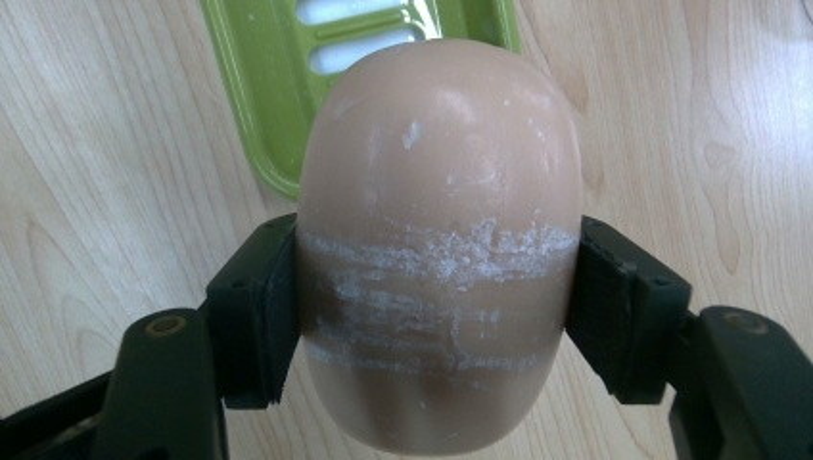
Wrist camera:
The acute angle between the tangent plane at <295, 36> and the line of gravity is 72 deg.
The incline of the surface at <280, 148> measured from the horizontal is 43 deg.
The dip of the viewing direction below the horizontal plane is 79 deg.
